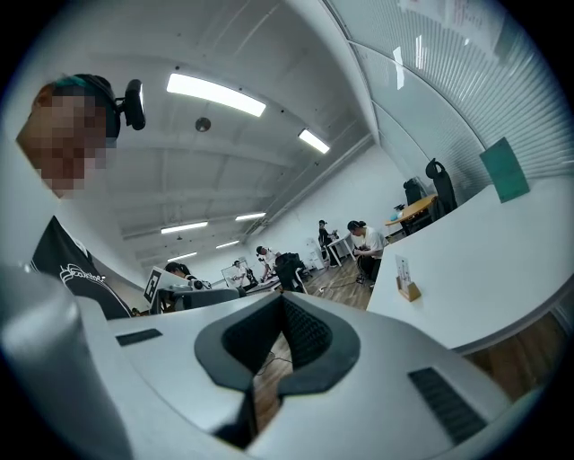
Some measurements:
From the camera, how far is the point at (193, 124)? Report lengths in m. 1.93
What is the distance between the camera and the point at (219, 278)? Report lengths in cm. 590
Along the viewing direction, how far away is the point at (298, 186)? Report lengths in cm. 533
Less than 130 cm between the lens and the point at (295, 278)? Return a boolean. false
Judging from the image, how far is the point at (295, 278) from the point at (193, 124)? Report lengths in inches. 145
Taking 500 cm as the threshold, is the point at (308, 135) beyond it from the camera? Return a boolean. false
